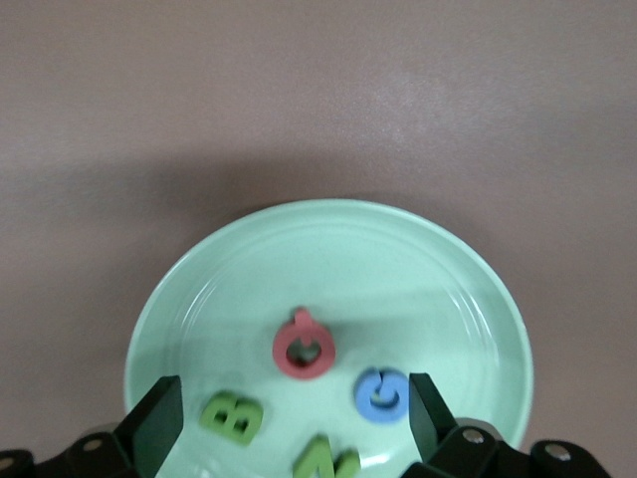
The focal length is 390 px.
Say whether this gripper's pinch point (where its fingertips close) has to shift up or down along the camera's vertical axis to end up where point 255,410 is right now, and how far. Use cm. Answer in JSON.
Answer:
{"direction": "down", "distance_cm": 3.2}

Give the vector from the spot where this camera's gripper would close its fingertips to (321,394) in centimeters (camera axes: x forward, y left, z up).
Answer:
(4.8, -1.2, -2.5)

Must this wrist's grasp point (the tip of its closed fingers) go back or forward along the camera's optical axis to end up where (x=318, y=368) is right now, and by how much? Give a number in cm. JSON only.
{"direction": "forward", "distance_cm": 3.6}

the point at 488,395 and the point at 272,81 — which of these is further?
the point at 488,395

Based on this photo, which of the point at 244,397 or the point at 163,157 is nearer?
the point at 163,157

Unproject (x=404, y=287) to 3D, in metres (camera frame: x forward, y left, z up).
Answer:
(0.198, -0.043, -0.024)

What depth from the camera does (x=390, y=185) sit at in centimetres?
19.1

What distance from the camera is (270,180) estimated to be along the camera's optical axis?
0.190 m

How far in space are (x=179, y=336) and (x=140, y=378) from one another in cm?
2.7

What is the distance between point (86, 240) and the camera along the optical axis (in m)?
0.196

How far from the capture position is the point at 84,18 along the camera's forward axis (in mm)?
173

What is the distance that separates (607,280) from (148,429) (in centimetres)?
22.7

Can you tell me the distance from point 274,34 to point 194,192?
0.083 m

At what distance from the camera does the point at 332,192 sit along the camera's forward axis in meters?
0.192

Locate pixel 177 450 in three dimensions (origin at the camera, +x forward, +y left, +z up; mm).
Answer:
(206, 77, -113)

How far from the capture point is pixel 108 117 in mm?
183

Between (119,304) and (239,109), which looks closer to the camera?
(239,109)

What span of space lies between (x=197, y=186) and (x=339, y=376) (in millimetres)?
125

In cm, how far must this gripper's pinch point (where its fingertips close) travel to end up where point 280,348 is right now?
3.5

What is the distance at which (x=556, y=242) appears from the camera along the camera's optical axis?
0.652 ft

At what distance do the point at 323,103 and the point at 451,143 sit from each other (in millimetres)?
65

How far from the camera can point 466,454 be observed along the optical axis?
9.6cm

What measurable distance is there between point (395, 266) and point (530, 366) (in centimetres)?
8.2

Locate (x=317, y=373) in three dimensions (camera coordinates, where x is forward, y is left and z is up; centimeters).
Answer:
(20.0, 0.2, -6.9)

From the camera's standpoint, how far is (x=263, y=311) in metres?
0.200
